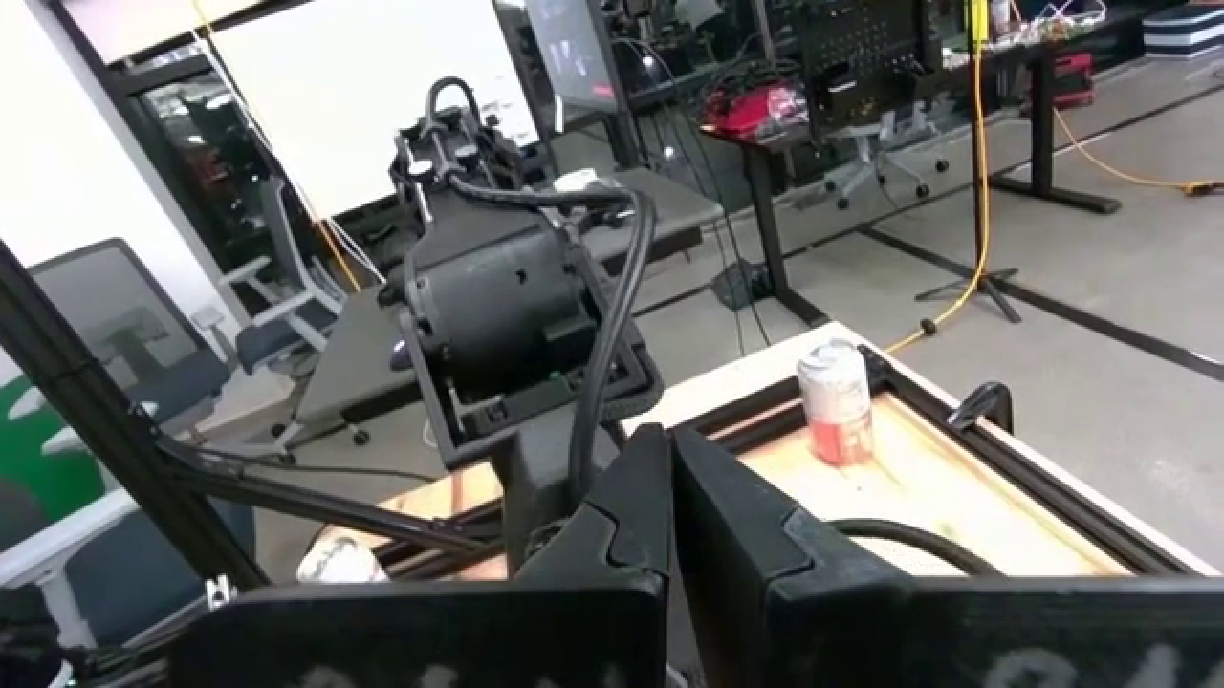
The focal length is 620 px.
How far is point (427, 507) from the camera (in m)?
0.79
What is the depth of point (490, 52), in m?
2.98
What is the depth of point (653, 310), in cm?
309.0
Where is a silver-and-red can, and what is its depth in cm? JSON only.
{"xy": [834, 388], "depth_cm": 60.6}
